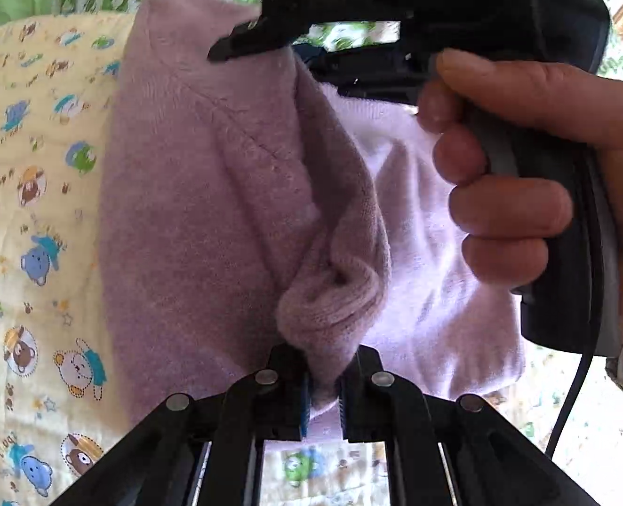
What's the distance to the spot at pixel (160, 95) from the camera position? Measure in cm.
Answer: 12.1cm.
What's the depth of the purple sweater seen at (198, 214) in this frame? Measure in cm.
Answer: 11.8cm.
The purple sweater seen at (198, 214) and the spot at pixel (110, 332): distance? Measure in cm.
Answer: 6.6cm.
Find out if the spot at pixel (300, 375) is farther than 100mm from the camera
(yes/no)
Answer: No.
